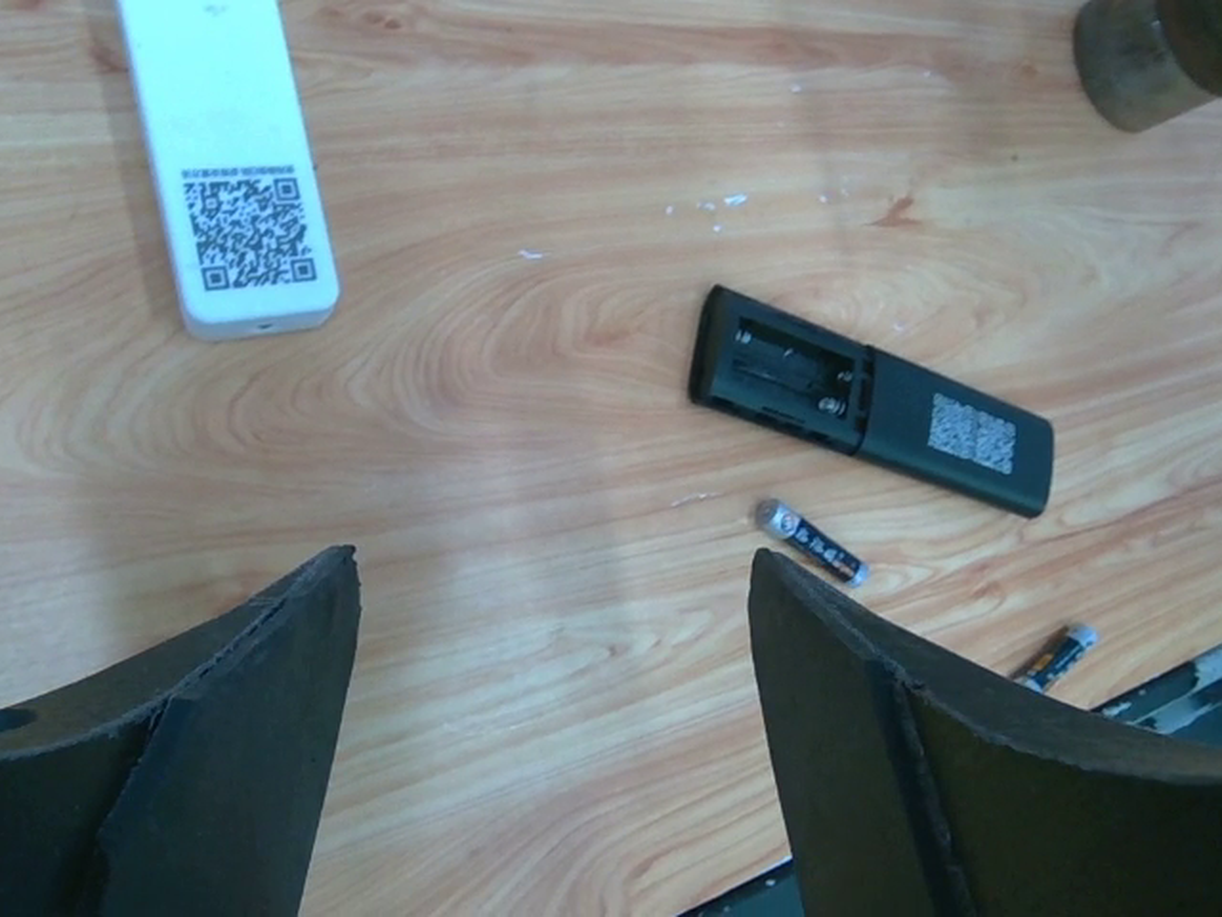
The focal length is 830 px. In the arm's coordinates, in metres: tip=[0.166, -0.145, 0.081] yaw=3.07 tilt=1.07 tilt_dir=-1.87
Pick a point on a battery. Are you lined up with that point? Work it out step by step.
Battery: pixel (779, 520)
Where the gripper would land if lowered vertically: (441, 568)
Gap right in the image ≈ 0.107 m
Gap up in the image ≈ 0.017 m
Image right, in the arm's axes = (cos(yaw), sin(yaw)) = (cos(3.07), sin(3.07)) = (-0.997, 0.072)
Image up, in the arm's axes = (-sin(yaw), cos(yaw)) = (-0.072, -0.997)
Move = gap right × image right + gap up × image up = 0.107 × (-0.997, 0.072) + 0.017 × (-0.072, -0.997) = (-0.108, -0.009) m
Target = tip + move = (0.166, -0.145) + (-0.108, -0.009) = (0.058, -0.154) m
Distance to move = √((-0.108)² + (-0.009)²) = 0.108 m
Lined up (within 0.02 m)? 0.108 ≥ 0.02, so no
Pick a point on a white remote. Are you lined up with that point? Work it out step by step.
White remote: pixel (210, 67)
Where the gripper would land if lowered vertically: (441, 568)
Gap right in the image ≈ -0.065 m
Gap up in the image ≈ 0.114 m
Image right, in the arm's axes = (cos(yaw), sin(yaw)) = (cos(3.07), sin(3.07)) = (-0.997, 0.072)
Image up, in the arm's axes = (-sin(yaw), cos(yaw)) = (-0.072, -0.997)
Move = gap right × image right + gap up × image up = -0.065 × (-0.997, 0.072) + 0.114 × (-0.072, -0.997) = (0.057, -0.118) m
Target = tip + move = (0.166, -0.145) + (0.057, -0.118) = (0.223, -0.263) m
Distance to move = √(0.057² + (-0.118)²) = 0.131 m
Lined up (within 0.02 m)? 0.131 ≥ 0.02, so no
